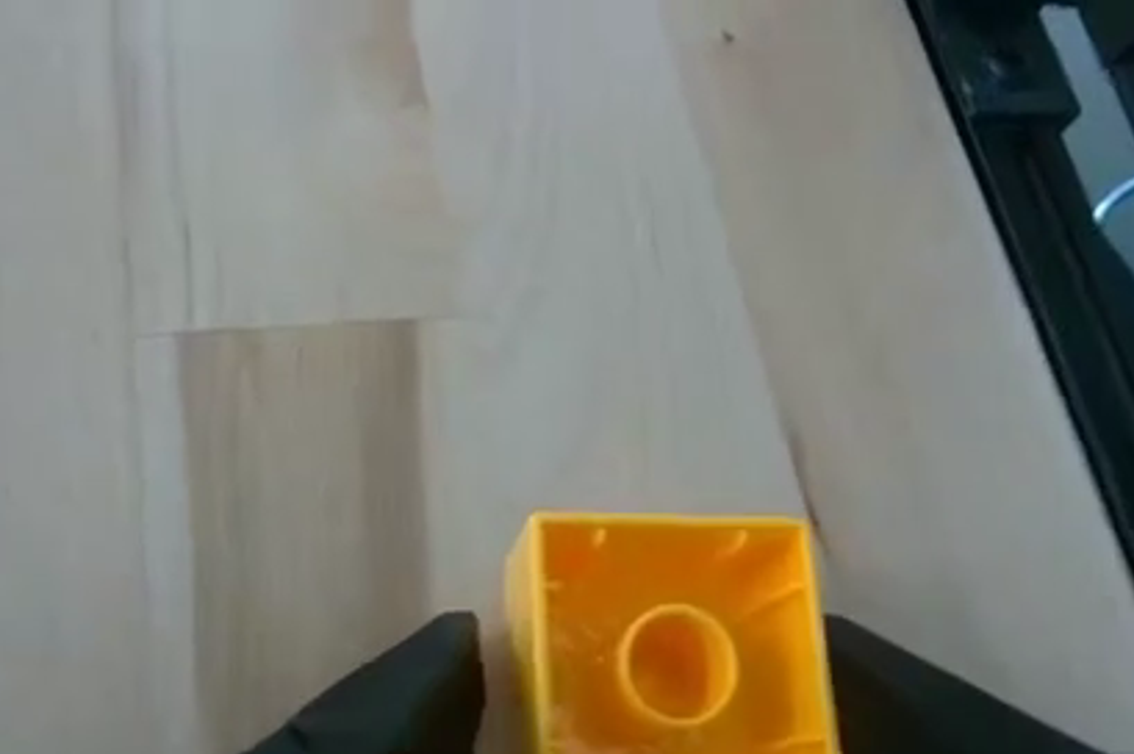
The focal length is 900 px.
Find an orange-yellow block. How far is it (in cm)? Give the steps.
Position in the image: (661, 602)
Endpoints: (521, 676), (823, 658)
Size in pixels = sqrt((823 - 521)^2 + (676 - 658)^2) = 303 px
Actual size: about 3.2 cm
Distance from the camera = focal length * actual size / size in pixels = 900 * 3.2 / 303 = 9.5 cm
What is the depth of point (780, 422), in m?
0.136
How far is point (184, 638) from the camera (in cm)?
10.8
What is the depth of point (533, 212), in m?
0.138
